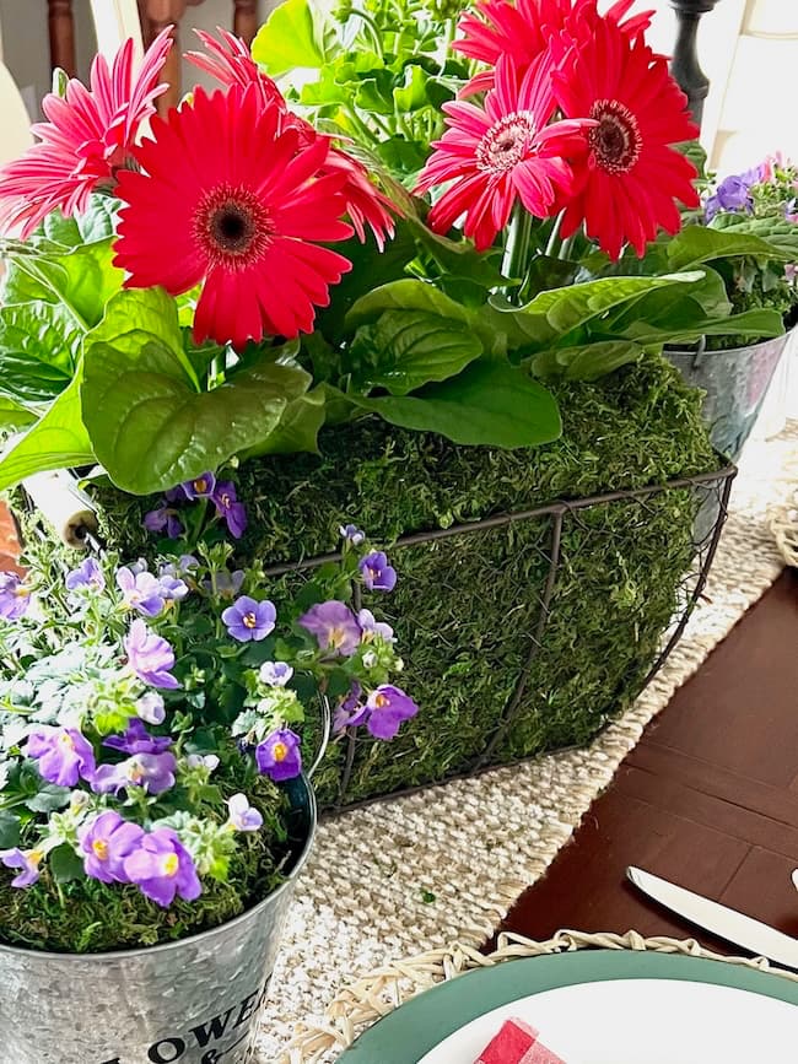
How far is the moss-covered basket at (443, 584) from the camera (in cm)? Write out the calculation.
Edges: (233, 563), (705, 438)
Actual size ≈ 24.6 cm
Size in pixels = sqrt((705 - 233)^2 + (563 - 438)^2) = 488 px
Focal length ≈ 1210 px
Distance from the camera = focal length * actual size / size in pixels = 1210 * 24.6 / 488 = 61.0 cm
